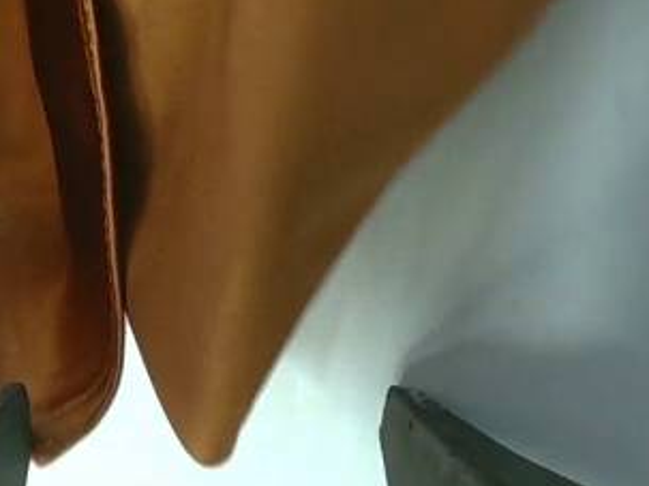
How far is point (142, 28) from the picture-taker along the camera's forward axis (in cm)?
15.6

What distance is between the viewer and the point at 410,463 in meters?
0.132

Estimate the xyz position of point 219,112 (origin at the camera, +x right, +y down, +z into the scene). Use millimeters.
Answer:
(-17, -21, 133)

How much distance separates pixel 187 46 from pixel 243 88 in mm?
31

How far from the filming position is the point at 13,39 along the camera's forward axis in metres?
0.166

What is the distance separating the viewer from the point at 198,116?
0.479 ft

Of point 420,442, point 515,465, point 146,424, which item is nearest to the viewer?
point 515,465

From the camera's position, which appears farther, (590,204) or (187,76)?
(187,76)

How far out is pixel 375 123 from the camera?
0.387 feet

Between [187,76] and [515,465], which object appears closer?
[515,465]

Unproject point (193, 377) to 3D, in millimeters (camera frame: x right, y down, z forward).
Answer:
(-25, 26, 156)

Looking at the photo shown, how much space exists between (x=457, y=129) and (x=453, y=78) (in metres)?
0.013

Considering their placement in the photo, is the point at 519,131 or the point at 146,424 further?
the point at 146,424

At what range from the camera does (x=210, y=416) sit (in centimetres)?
15.8

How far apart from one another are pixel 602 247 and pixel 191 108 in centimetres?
7.2

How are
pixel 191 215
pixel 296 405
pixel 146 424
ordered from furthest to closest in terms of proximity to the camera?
1. pixel 146 424
2. pixel 296 405
3. pixel 191 215

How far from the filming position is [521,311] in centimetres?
12.8

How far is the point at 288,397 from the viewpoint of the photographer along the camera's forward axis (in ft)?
0.569

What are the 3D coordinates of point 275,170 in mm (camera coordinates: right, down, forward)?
(-7, -11, 124)

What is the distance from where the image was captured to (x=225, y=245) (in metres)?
0.136

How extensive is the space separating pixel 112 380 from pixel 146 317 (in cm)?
1.8
